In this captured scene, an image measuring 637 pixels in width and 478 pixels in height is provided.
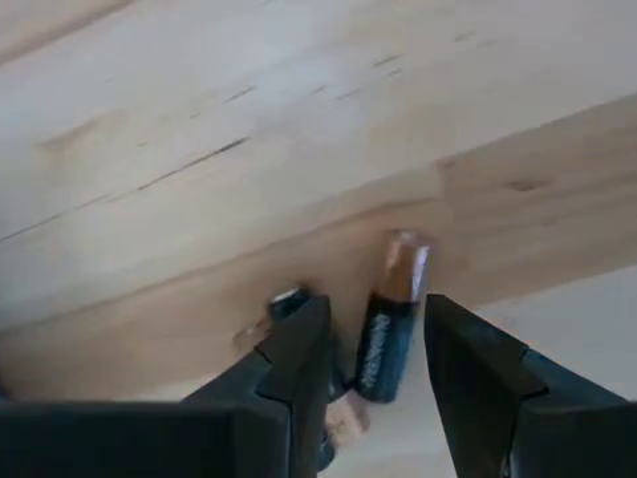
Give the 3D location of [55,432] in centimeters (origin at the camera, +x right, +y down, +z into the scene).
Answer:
(-2.1, 1.6, 3.5)

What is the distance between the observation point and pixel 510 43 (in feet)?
0.34

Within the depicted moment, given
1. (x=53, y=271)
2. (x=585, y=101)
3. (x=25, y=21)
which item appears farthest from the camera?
(x=53, y=271)

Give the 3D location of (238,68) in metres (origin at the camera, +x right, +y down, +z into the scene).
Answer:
(-0.021, -0.046, 0.116)

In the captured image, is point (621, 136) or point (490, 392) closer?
point (490, 392)

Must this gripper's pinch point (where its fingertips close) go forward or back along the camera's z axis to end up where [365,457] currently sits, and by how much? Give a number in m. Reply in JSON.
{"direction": "forward", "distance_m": 0.033}

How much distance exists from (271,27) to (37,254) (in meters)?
0.10

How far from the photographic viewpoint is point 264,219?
0.414 ft

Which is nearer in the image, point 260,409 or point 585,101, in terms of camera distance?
point 260,409

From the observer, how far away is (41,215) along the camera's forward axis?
14.0 centimetres

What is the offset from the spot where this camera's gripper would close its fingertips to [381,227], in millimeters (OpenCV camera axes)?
(3, -23, 12)

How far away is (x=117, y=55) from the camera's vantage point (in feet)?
0.40

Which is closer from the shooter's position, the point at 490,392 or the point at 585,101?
the point at 490,392

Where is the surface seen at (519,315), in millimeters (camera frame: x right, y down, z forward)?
(57, 22, 119)

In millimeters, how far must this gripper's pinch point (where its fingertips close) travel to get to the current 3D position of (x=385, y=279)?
13

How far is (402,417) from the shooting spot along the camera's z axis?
135 mm

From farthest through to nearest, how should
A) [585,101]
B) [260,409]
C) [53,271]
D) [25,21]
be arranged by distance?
[53,271] > [25,21] > [585,101] > [260,409]

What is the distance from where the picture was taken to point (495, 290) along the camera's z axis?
0.389ft

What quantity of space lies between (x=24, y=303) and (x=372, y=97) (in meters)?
0.14

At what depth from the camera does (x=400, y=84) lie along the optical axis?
110 mm

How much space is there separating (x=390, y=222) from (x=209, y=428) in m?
0.09

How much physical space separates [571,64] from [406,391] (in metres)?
0.10

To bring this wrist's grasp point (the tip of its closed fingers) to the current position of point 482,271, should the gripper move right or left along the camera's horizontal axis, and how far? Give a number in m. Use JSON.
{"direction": "right", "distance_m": 0.031}

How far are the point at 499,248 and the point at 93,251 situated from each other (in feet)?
0.41

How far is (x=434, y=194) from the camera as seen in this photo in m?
0.12

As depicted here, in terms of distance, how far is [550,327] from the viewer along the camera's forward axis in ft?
0.39
